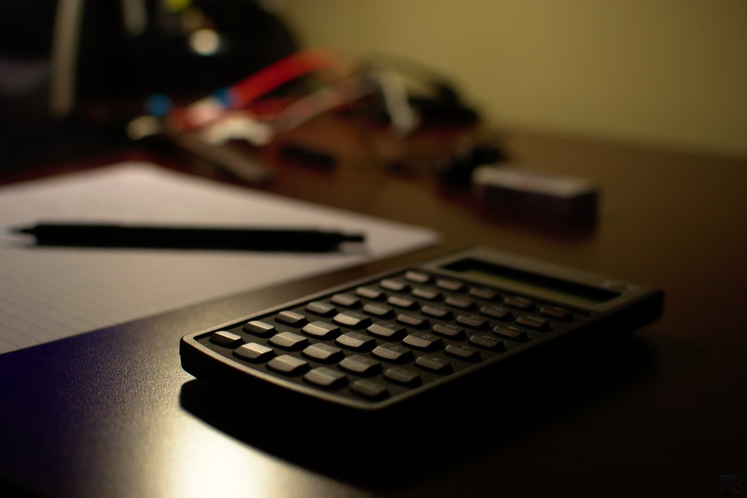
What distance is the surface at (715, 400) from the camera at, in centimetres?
33.5cm
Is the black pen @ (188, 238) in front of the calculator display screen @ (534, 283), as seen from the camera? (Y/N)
N
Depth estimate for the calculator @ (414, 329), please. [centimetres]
34.7cm
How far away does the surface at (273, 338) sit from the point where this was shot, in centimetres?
33.7cm
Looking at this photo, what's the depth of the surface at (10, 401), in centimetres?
32.6cm
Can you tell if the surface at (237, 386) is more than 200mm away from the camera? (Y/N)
Y
